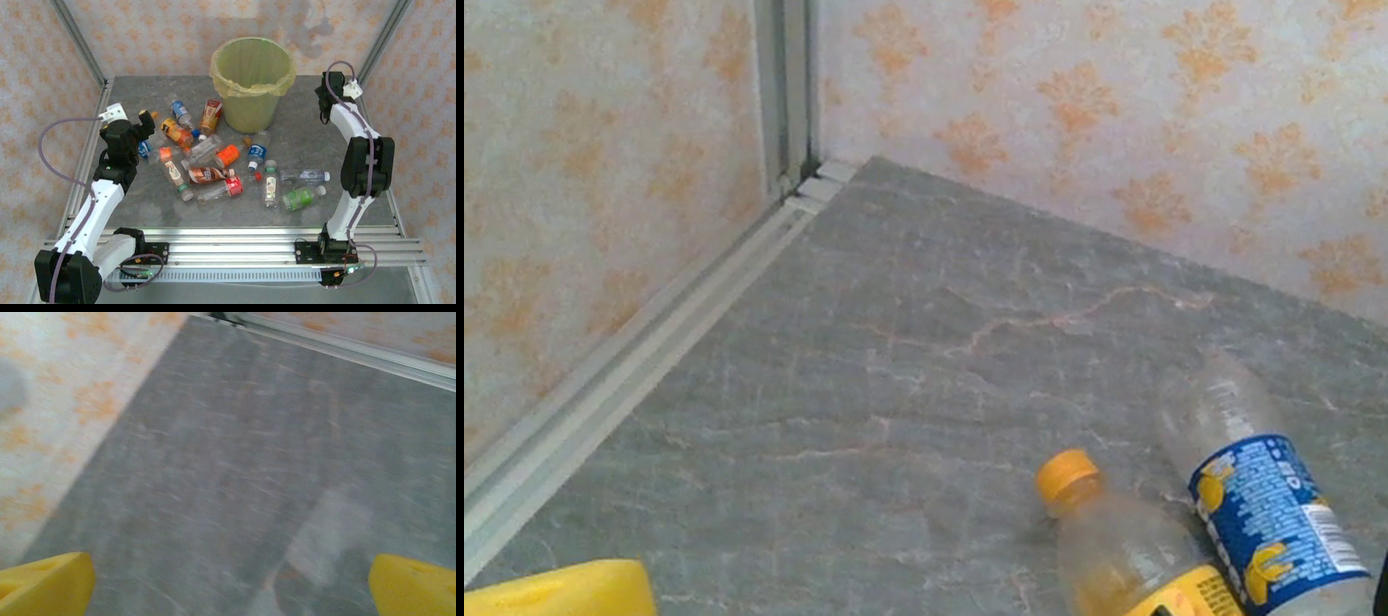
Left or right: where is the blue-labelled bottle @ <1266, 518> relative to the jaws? right
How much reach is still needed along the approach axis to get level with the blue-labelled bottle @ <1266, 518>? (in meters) 0.195 metres
